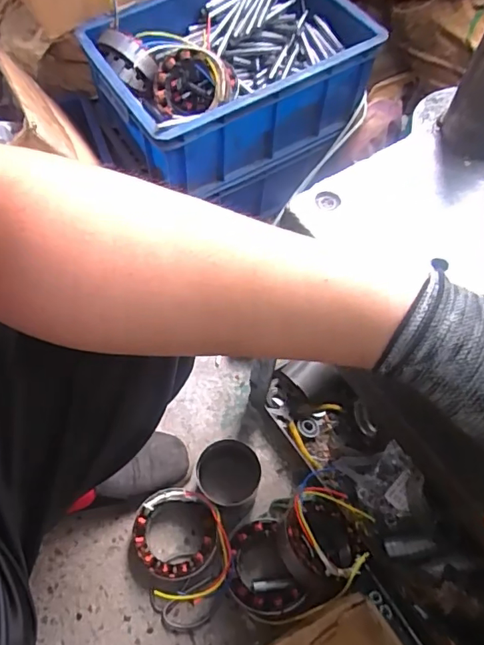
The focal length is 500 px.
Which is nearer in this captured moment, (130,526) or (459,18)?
(130,526)

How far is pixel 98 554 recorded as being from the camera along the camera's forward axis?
2.256ft

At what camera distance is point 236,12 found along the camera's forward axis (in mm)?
894

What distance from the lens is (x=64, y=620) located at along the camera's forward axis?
646mm

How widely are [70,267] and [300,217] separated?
240 mm

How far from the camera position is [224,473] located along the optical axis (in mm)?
748

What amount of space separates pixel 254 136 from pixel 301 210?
16.62 inches

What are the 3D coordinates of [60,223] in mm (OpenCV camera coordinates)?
(-93, -50, 251)

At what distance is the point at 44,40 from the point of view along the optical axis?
0.81m

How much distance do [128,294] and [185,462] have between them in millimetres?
529

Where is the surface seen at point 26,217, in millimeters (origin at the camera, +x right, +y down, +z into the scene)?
(-110, -53, 249)

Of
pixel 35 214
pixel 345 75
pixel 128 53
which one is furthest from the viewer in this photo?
pixel 345 75

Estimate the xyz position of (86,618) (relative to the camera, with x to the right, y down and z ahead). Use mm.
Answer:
(-212, 405, 649)

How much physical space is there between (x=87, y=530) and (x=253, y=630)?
0.876ft

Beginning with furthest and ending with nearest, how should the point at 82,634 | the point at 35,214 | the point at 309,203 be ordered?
the point at 82,634
the point at 309,203
the point at 35,214

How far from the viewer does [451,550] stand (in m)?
0.65

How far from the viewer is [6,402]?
34.0 centimetres

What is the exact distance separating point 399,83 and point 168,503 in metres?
0.80

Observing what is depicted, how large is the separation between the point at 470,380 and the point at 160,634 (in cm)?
60.5

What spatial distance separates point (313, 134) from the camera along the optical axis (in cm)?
89.1

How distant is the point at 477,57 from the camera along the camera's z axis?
1.399 ft

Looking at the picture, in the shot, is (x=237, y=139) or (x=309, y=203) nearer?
(x=309, y=203)

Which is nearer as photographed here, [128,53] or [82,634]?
[82,634]
